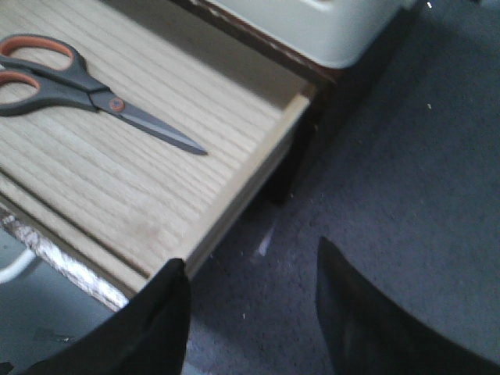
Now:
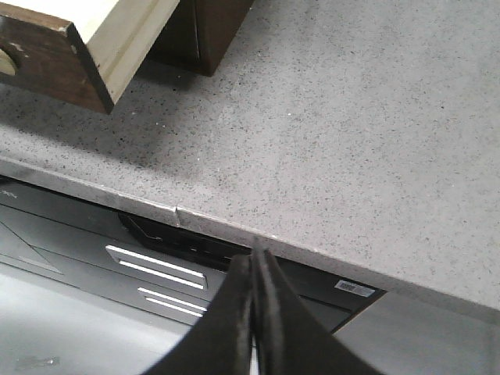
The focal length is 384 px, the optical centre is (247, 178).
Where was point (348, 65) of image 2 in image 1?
[437, 228]
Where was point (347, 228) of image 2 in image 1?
out of view
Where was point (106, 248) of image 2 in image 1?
hidden
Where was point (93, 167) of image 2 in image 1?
hidden
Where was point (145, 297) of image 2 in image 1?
hidden
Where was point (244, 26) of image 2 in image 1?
[331, 146]
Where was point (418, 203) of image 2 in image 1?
out of view
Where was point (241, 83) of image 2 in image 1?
[311, 223]
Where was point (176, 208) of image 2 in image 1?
out of view
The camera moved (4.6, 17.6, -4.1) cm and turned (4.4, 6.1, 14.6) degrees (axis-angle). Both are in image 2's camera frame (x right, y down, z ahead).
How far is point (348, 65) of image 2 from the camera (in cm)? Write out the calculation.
Same point in image 1: (437, 228)
Lens distortion: small
Corrected for the turn = (437, 228) rotated by (-4.4, -6.1, -14.6) degrees = (400, 212)
Shift in y = 212 - 65 = 147 px
Pixels from centre = 212 - 178 = 34 px
Depth = (focal length · move down - pixels from centre · move ahead) / shift = (384 · 17.6 - 34 · (-4.1)) / 147 = (6758.4 - (-139.4)) / 147 = 6897.8 / 147 = 46.9 cm
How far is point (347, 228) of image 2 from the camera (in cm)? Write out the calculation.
Same point in image 1: out of view, so can't triangulate
Depth ≈ 35.6 cm
